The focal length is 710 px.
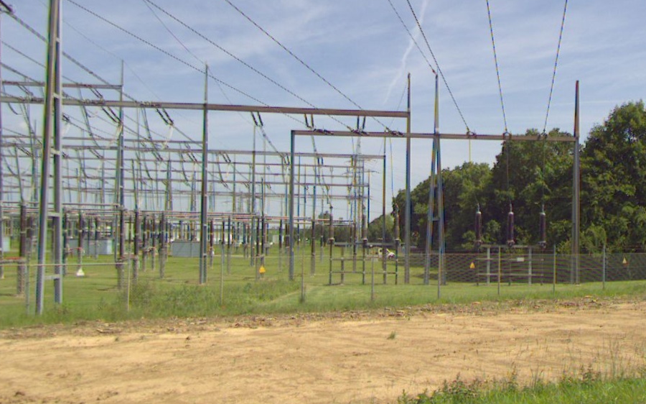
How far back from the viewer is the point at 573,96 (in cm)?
4413

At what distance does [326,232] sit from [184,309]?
21877 millimetres

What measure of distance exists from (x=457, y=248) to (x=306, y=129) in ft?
121

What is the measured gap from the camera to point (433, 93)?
4422 cm

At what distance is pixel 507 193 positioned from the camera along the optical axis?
72.5m

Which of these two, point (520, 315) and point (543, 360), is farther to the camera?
point (520, 315)

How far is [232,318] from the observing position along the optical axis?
747 inches

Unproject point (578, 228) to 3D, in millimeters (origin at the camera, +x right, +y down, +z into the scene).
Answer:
(18346, 1817, 49137)

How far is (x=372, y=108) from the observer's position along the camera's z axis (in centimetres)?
6311

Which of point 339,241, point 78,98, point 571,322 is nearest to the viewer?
point 571,322

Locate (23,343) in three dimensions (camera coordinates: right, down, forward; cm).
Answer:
(-626, 286, 1538)

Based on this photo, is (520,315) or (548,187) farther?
(548,187)

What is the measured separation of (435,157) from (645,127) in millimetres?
18206

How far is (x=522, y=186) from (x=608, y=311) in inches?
2154

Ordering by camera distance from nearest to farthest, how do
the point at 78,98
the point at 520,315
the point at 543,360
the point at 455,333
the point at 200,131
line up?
the point at 543,360 → the point at 455,333 → the point at 520,315 → the point at 78,98 → the point at 200,131

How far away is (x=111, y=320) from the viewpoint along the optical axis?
1900 cm

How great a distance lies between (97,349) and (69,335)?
3190 mm

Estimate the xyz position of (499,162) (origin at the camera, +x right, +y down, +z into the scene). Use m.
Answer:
(19.41, -4.11, 76.05)

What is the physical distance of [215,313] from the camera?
67.5 ft

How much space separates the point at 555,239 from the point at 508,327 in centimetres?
3709

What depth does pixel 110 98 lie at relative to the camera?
2501 inches

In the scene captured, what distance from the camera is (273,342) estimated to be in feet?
45.7

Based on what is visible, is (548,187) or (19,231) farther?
(548,187)
